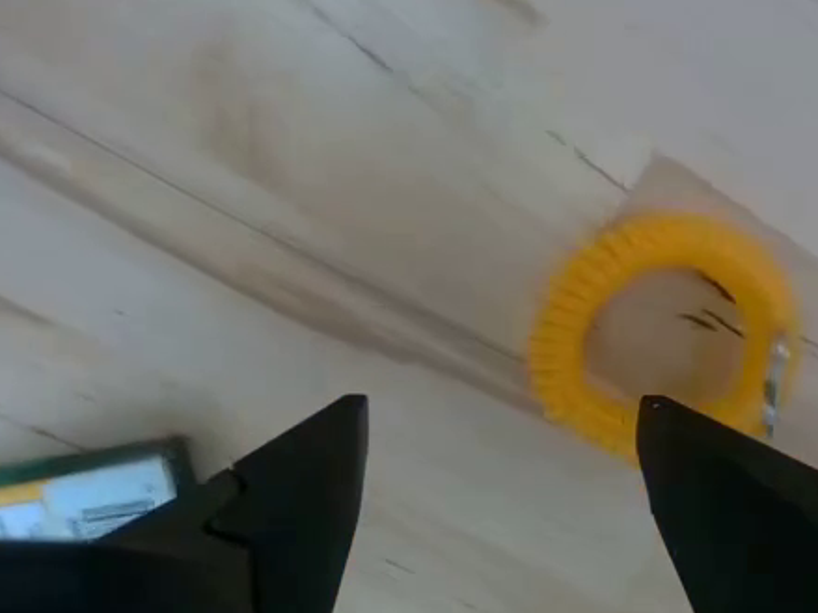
- Which way must you shift to be aligned with the yellow coil: left or right?
= right
- What's the range from the camera to the yellow coil, in millimetres? A rough figure will do.
= 118
- Along the tool's up/down axis, how far is the yellow coil from the gripper's pointing line, in millimetres? A rough figure will do.
= 28 up
